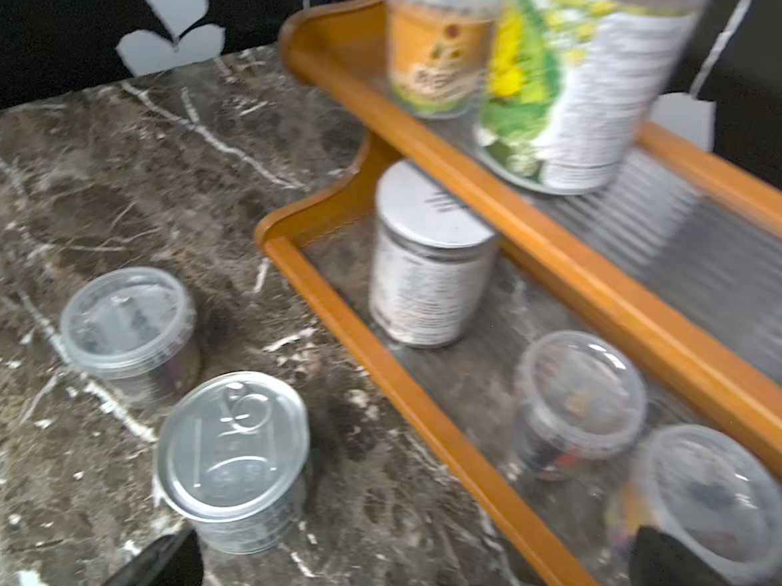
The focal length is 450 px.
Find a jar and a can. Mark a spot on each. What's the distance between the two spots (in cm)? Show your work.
Jar: pixel (435, 244), depth: about 25.4 cm
Can: pixel (231, 455), depth: about 22.8 cm
Difference in the image plane: about 14.7 cm
Depth difference = 25.4 - 22.8 = 2.6 cm
Distance = sqrt(difference in the image plane^2 + depth difference^2) = sqrt(14.7^2 + 2.6^2) = 14.9 cm
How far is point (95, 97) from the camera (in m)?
0.510
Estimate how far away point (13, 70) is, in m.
0.509
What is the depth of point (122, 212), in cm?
40.6
